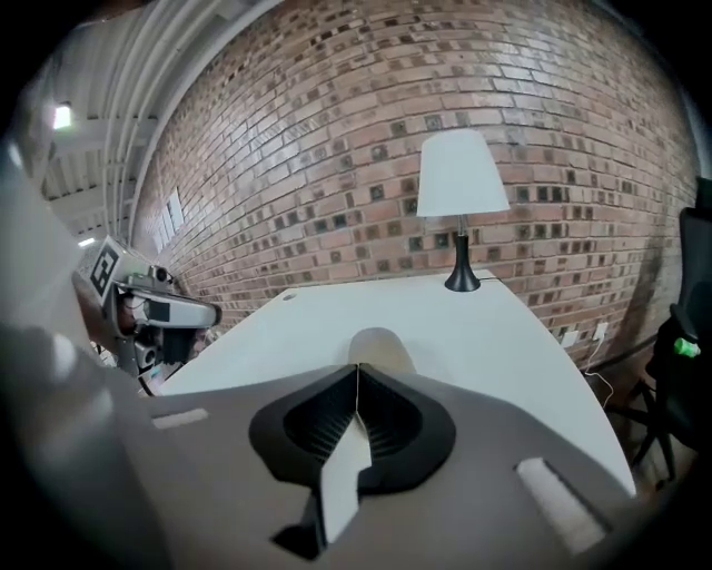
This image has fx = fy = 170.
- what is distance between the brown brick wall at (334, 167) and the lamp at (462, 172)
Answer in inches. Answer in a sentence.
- My estimate is 15.9 in.
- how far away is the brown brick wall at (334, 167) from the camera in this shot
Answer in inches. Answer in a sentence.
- It's about 19.4 in away.
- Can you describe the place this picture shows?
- This is a wide, fisheye view of an indoor space with a large brick wall and a white table in front of it. A lamp stands towards the back of the table, a dark chair is off to the right, and some robotic-looking equipment is on the left. The camera's own gripper fills the bottom of the view.
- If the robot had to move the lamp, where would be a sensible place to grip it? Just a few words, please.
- By its slim dark stem
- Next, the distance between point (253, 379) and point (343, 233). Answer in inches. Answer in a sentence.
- The distance is about 19.6 in.
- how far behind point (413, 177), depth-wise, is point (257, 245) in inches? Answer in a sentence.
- My estimate is 10.8 in.
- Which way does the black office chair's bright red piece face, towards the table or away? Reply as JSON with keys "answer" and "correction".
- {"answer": null, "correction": "The bright piece on the black chair is green, not red."}
